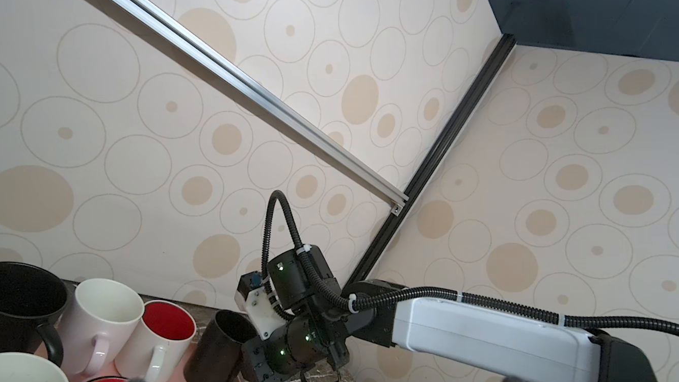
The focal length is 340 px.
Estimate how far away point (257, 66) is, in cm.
62.5
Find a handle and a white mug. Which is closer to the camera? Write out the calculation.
Handle: at (48, 333), depth ≈ 34.9 cm
White mug: at (85, 330), depth ≈ 39.0 cm
Depths: 34.9 < 39.0
Answer: handle
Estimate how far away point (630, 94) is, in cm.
72.2
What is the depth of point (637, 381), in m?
0.274
